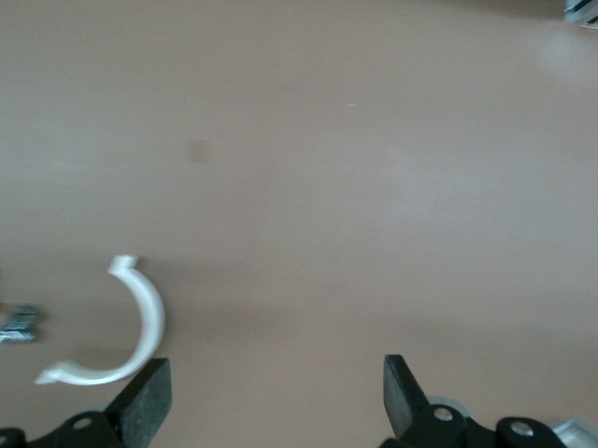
From this vantage point, how far off is pixel column 64, row 136? Reply in plain English.

About 18.6 inches from the camera.

Find the distance between pixel column 155, row 210 and the camera. Reply in plain English.

Roughly 19.0 inches from the viewpoint.

For this image, determine the depth of pixel column 54, row 33. Reply in plain English.

Pixel column 54, row 33 sits about 18.4 inches away.

